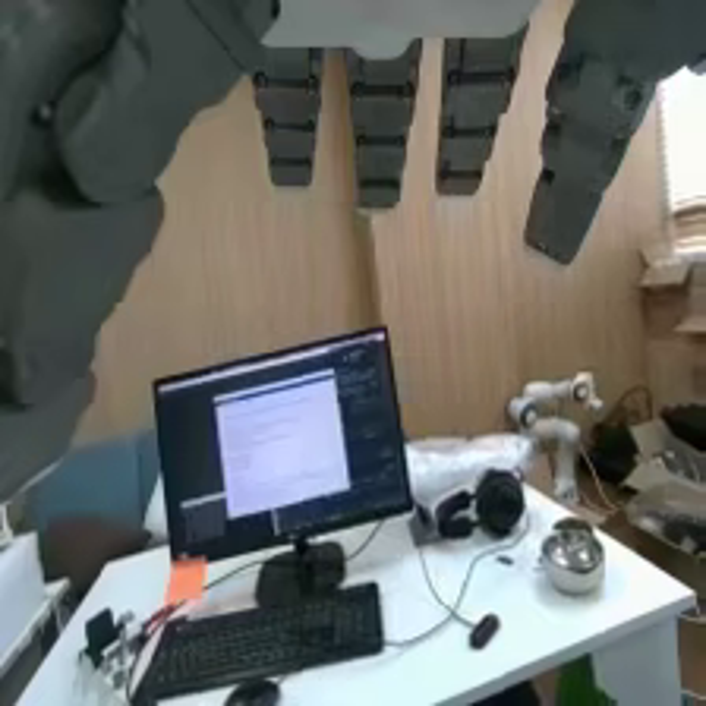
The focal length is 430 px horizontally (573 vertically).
1. In this image, is the surface at [99, 590] over 2000 millimetres away from the camera?
No
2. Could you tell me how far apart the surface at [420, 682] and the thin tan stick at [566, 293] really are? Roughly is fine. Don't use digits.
Not in view
3. Where in the image can you see a keyboard?
[263, 644]
4. Out of the monitor at [285, 442] and the surface at [332, 288], which one is the farther away?
The surface at [332, 288]
5. What depth does the camera see the surface at [688, 499] at? Roughly is fine. Don't use digits.
Two thousand thirty-seven millimetres
